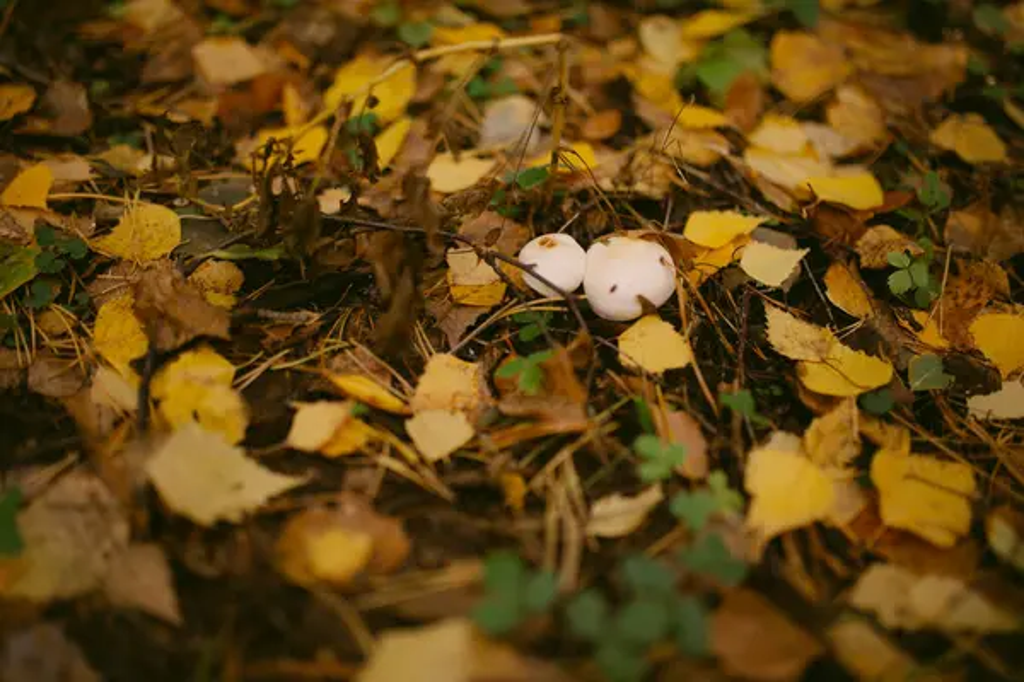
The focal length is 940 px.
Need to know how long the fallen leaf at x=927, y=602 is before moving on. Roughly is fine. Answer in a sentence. At its longest, the fallen leaf at x=927, y=602 measures roughly 2 in.
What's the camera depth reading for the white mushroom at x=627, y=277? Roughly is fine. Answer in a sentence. From the lens, the white mushroom at x=627, y=277 is about 14 in away.
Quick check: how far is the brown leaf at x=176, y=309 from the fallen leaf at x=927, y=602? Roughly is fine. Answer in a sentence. As the crow flies, the brown leaf at x=176, y=309 to the fallen leaf at x=927, y=602 is 11 in.
